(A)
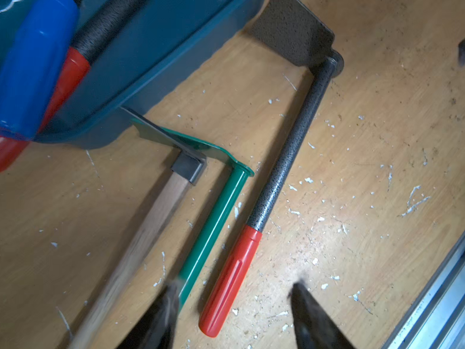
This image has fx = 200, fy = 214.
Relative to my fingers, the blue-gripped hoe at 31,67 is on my left.
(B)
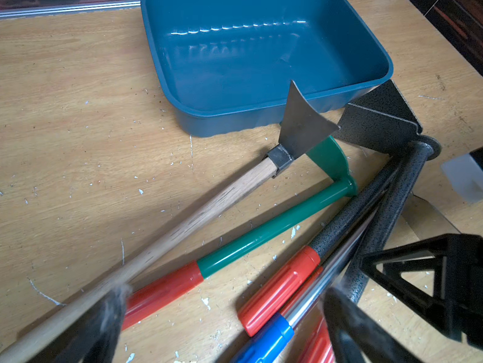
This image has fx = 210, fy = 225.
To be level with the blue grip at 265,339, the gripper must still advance 5.6 cm.
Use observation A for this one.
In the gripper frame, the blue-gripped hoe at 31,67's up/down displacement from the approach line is 9.0 cm up.
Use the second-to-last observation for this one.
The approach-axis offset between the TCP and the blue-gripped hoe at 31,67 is 9.3 cm.
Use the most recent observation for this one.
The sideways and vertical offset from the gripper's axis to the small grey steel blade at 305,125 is 9.5 cm right and 3.8 cm up.
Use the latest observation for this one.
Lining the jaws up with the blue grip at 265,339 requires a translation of 4.9 cm right and 14.1 cm down.
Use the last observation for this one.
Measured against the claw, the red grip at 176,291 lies left.
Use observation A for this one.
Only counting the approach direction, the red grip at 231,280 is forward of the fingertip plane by 8.4 cm.
